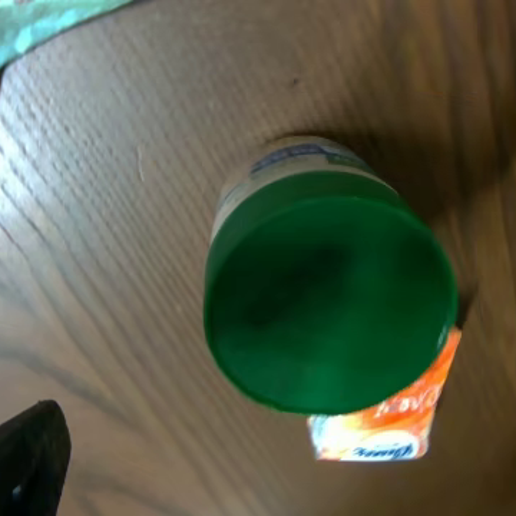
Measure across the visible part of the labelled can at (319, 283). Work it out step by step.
Actual span ≈ 6.3 cm
Opposite edges: (227, 376), (401, 202)
Span in the image = √((401 − 227)² + (376 − 202)²) = 246 px
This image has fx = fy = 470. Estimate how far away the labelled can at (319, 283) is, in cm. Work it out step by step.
Distance from the camera = focal length × actual span ÷ span in the image = 470 × 6.3 ÷ 246 = 12.0 cm
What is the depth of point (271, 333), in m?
0.120
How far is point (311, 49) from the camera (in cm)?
17.1
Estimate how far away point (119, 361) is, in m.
0.219
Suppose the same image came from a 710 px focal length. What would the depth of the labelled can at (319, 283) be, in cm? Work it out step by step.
Distance from the camera = focal length × actual span ÷ span in the image = 710 × 6.3 ÷ 246 = 18.2 cm
